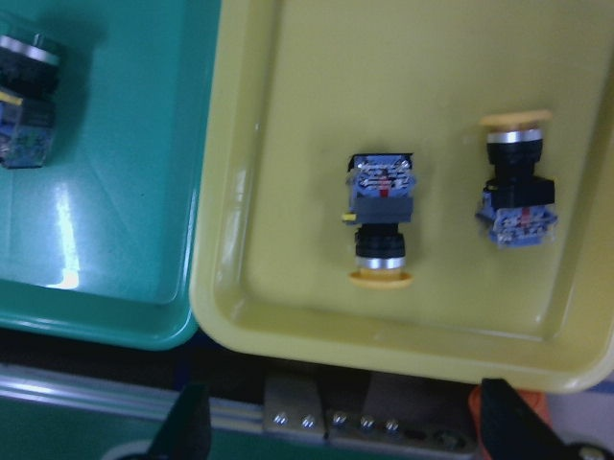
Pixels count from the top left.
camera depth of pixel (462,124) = 27 cm.
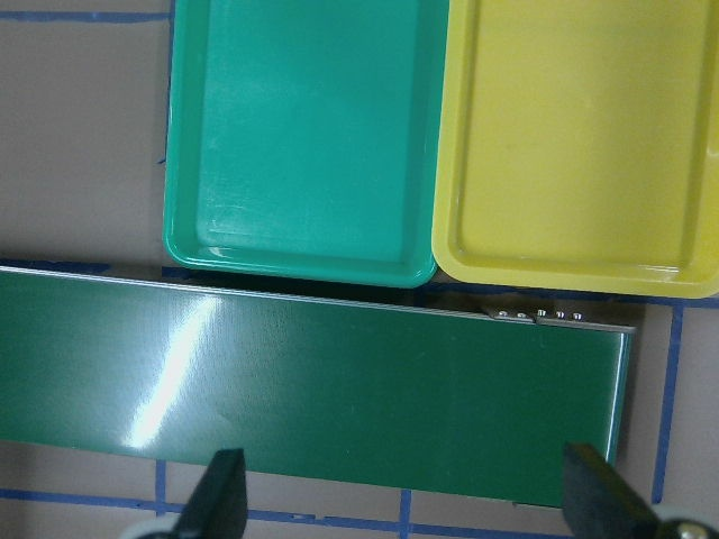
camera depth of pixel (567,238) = 48 cm.
